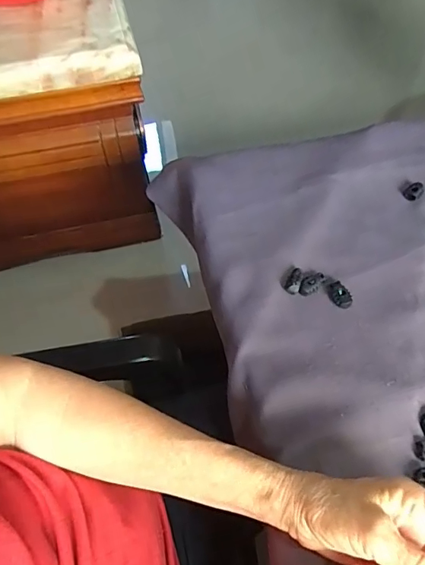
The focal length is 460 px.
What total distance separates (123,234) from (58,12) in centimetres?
48.1

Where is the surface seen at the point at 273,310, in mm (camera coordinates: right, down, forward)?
(57, 28, 433)

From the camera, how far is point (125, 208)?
1.123 meters

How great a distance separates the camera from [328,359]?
39.6 cm

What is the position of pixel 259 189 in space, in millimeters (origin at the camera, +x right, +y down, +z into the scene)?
(53, -103, 529)

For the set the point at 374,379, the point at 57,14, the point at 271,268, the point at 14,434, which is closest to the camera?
the point at 14,434

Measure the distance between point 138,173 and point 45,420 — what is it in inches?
30.88

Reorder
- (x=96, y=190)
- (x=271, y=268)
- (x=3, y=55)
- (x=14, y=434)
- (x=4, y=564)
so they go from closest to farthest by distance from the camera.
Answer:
(x=4, y=564)
(x=14, y=434)
(x=271, y=268)
(x=3, y=55)
(x=96, y=190)

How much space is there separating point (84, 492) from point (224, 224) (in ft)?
0.981

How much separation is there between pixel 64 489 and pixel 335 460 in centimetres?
20.0

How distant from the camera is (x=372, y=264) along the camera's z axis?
462 millimetres

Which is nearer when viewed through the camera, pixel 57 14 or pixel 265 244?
pixel 265 244

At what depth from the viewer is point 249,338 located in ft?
1.367

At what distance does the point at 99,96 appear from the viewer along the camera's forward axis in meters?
0.871

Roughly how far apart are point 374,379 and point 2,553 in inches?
11.43

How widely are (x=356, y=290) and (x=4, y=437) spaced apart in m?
0.326

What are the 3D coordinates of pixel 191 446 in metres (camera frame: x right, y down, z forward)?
(-0.015, 0.114, 0.313)

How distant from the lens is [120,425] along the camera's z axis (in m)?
0.320

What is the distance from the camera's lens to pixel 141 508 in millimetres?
338

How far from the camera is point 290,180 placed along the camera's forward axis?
53.1cm

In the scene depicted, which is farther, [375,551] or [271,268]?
[271,268]

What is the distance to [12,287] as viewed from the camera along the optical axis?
1.144 metres

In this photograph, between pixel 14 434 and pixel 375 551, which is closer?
pixel 375 551
